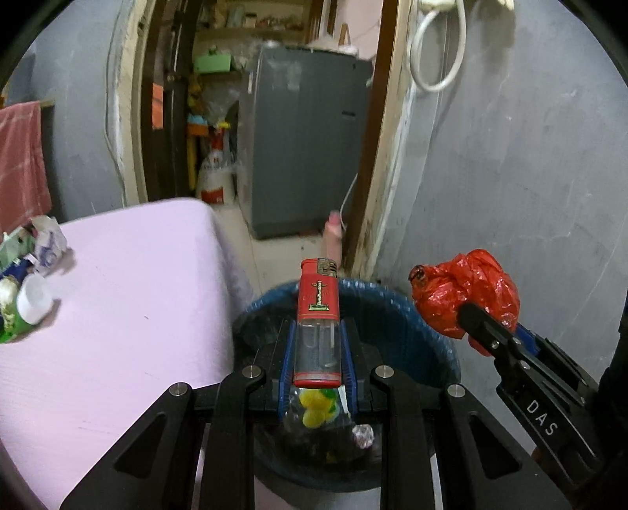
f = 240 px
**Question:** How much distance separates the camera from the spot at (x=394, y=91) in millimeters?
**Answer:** The spot at (x=394, y=91) sits about 522 millimeters away.

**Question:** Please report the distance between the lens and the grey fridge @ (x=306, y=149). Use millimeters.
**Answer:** About 901 millimeters.

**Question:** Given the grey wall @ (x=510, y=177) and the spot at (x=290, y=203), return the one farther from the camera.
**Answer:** The spot at (x=290, y=203) is further.

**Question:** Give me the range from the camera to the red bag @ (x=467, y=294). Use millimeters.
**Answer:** Roughly 131 millimeters.

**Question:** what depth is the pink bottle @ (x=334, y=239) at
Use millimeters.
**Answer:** Maybe 902 millimeters.

